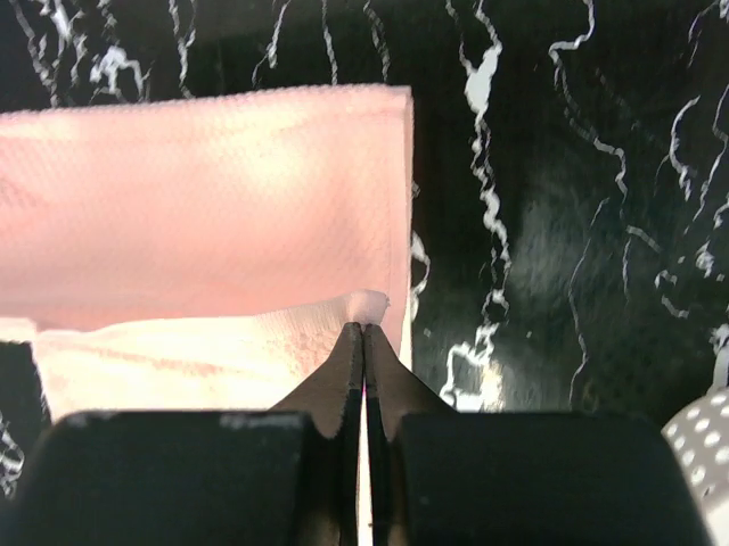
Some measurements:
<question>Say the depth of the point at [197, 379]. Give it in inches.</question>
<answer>about 10.1 inches</answer>
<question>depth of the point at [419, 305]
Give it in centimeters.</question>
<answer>about 22.5 centimeters</answer>
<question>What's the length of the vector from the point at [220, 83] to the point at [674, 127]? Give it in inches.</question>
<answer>about 8.2 inches</answer>
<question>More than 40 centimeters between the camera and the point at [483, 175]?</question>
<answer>no</answer>
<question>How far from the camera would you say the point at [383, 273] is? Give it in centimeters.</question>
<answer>about 20.1 centimeters</answer>
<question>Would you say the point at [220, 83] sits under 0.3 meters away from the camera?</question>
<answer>yes</answer>
